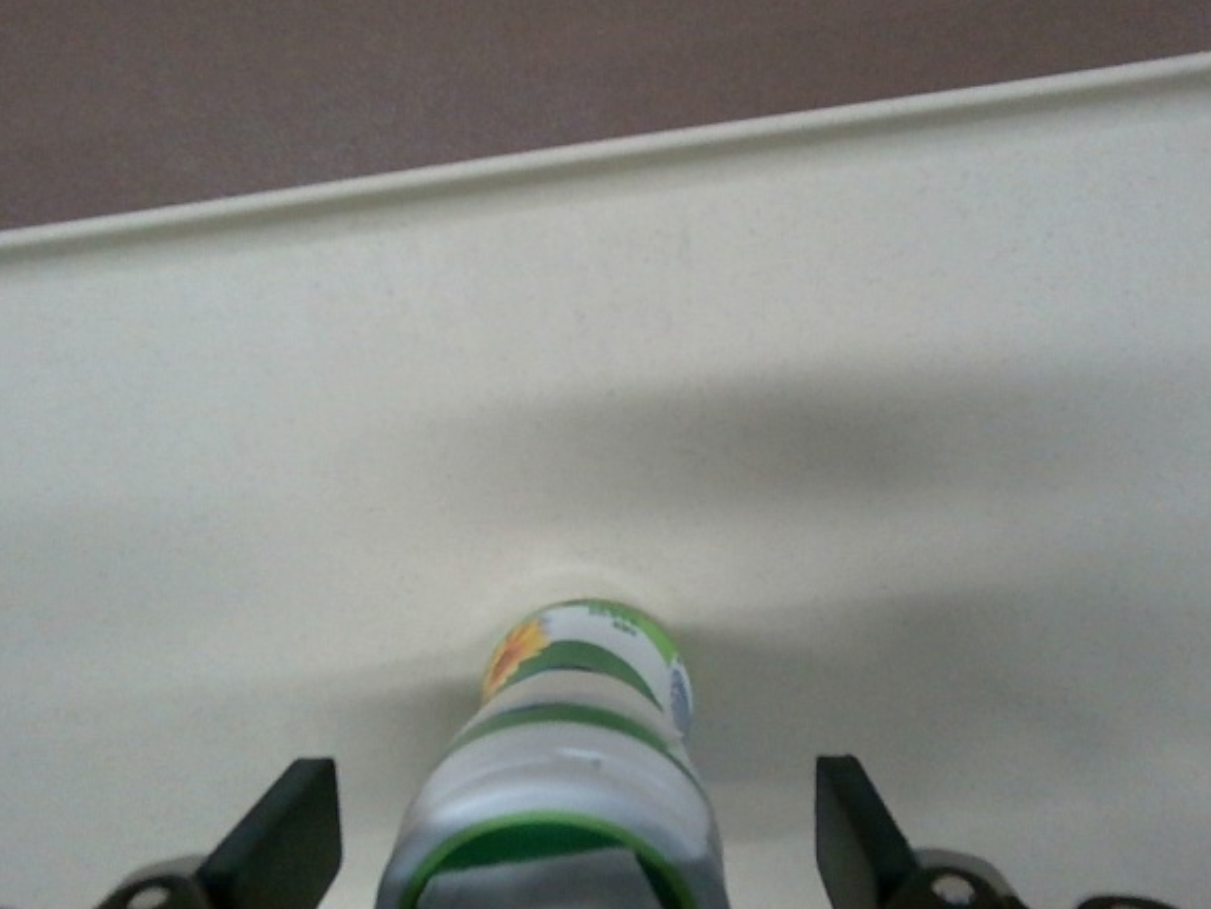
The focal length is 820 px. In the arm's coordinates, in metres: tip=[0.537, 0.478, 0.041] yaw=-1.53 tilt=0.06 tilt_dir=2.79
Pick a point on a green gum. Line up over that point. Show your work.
Green gum: at (572, 819)
Where the gripper would land: (581, 763)
Gap right in the image ≈ 0.003 m
Gap up in the image ≈ 0.013 m (measured in the arm's xy plane; from this camera angle, the point appears below the landing spot)
Image right, in the arm's axes = (cos(yaw), sin(yaw)) = (cos(-1.53), sin(-1.53)) = (0.041, -0.999)
Image up, in the arm's axes = (-sin(yaw), cos(yaw)) = (0.999, 0.041)
Move = gap right × image right + gap up × image up = 0.003 × (0.041, -0.999) + 0.013 × (0.999, 0.041) = (0.013, -0.002) m
Goal = tip + move = (0.537, 0.478) + (0.013, -0.002) = (0.550, 0.476) m
Distance to move = √(0.013² + (-0.002)²) = 0.013 m
Lined up before the move (within 0.02 m)? 0.013 < 0.02, so yes
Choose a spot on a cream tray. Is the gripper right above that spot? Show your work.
Cream tray: at (1001, 399)
Where the gripper would land: (581, 763)
Gap right in the image ≈ 0.095 m
Gap up in the image ≈ 0.064 m
Image right, in the arm's axes = (cos(yaw), sin(yaw)) = (cos(-1.53), sin(-1.53)) = (0.041, -0.999)
Image up, in the arm's axes = (-sin(yaw), cos(yaw)) = (0.999, 0.041)
Move = gap right × image right + gap up × image up = 0.095 × (0.041, -0.999) + 0.064 × (0.999, 0.041) = (0.068, -0.092) m
Goal = tip + move = (0.537, 0.478) + (0.068, -0.092) = (0.605, 0.386) m
Distance to move = √(0.068² + (-0.092)²) = 0.114 m
Lined up (within 0.02 m)? 0.114 ≥ 0.02, so no
